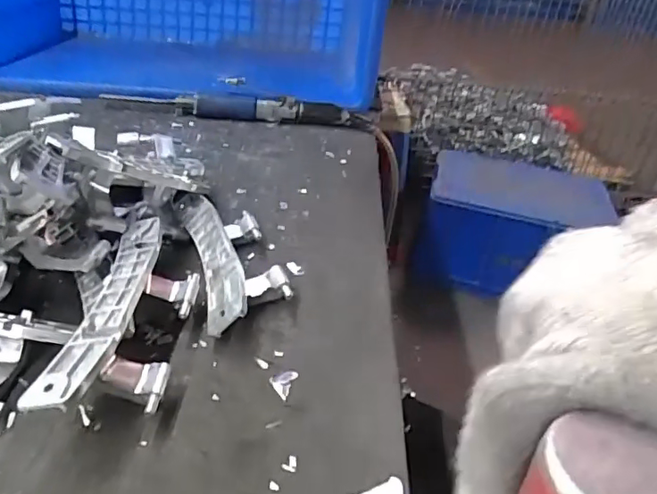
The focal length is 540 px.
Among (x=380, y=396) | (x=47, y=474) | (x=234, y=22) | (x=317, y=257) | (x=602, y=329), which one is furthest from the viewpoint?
(x=234, y=22)

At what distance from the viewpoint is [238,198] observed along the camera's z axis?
1.658 feet

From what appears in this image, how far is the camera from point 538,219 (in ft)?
5.594

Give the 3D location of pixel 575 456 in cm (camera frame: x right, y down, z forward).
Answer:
(6.1, 5.1, 15.0)

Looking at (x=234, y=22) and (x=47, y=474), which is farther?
(x=234, y=22)

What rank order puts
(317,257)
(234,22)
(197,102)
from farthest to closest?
(234,22)
(197,102)
(317,257)

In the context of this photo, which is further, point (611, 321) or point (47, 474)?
point (47, 474)

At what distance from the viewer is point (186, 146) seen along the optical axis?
58.3 centimetres

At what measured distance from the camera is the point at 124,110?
0.638 meters

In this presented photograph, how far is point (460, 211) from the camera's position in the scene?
1720 mm

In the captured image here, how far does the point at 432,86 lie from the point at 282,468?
2.144 metres

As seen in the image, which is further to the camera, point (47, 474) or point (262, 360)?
point (262, 360)

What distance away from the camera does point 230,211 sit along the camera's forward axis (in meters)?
0.485

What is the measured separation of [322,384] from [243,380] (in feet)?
0.157

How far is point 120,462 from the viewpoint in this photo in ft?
0.904

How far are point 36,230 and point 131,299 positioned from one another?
0.257 ft

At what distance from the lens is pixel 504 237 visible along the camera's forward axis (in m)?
1.704

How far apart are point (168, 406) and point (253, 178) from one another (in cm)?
28.9

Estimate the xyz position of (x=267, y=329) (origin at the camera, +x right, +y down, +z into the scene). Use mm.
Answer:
(-43, 55, 372)

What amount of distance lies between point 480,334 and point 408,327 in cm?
19.0

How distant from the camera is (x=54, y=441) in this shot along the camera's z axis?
10.86 inches

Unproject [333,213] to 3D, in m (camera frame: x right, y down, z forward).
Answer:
(0.003, -0.032, 0.514)

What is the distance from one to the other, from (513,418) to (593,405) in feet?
0.070
